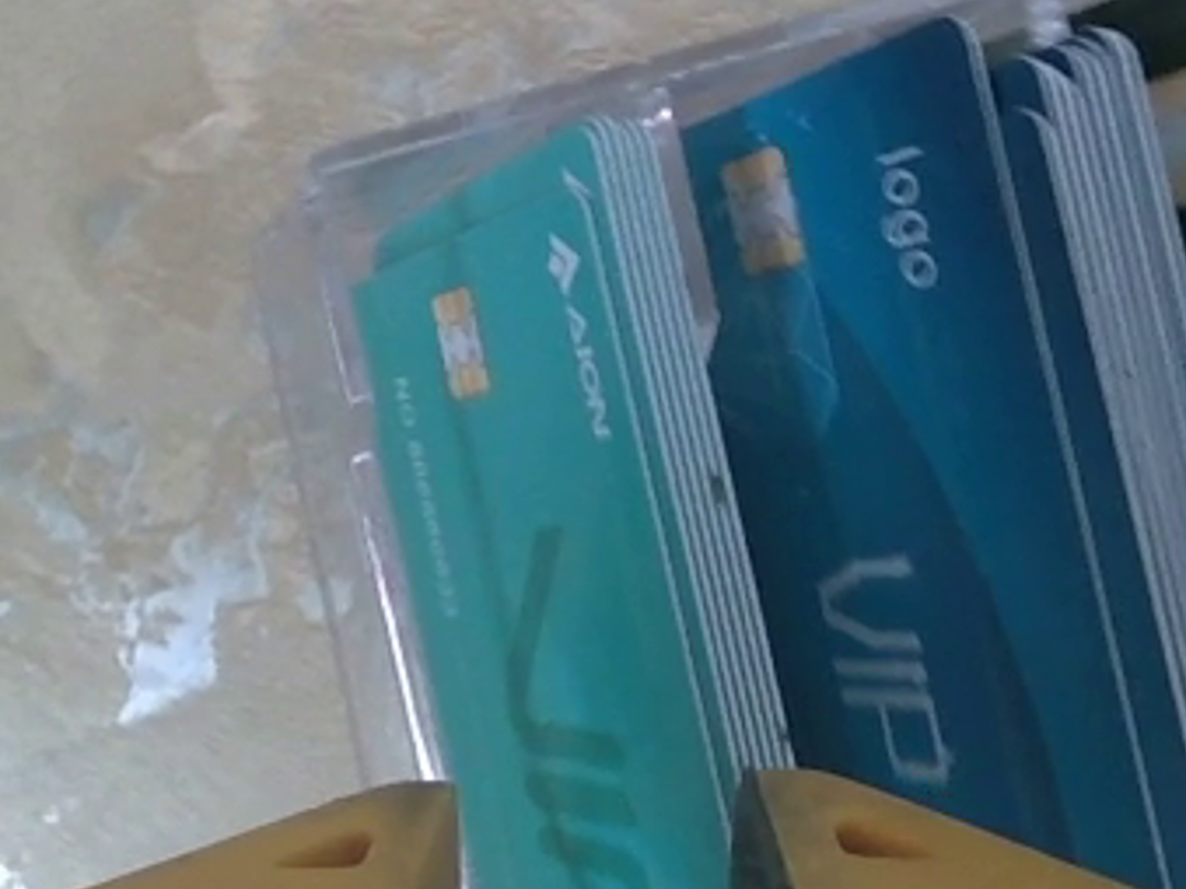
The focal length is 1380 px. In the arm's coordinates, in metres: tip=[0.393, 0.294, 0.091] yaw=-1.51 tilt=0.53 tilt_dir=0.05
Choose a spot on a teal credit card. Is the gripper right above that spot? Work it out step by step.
Teal credit card: pixel (593, 645)
Going straight down, the gripper lands at: (607, 728)
Offset right in the image ≈ -0.001 m
Offset up in the image ≈ 0.007 m
Image right, in the arm's axes = (cos(yaw), sin(yaw)) = (cos(-1.51), sin(-1.51)) = (0.061, -0.998)
Image up, in the arm's axes = (-sin(yaw), cos(yaw)) = (0.998, 0.061)
Move = offset right * image right + offset up * image up = -0.001 * (0.061, -0.998) + 0.007 * (0.998, 0.061) = (0.007, 0.001) m
Goal = tip + move = (0.393, 0.294) + (0.007, 0.001) = (0.400, 0.295) m
Length of the move = sqrt(0.007^2 + 0.001^2) = 0.007 m
Lined up (within 0.02 m)? 0.007 < 0.02, so yes
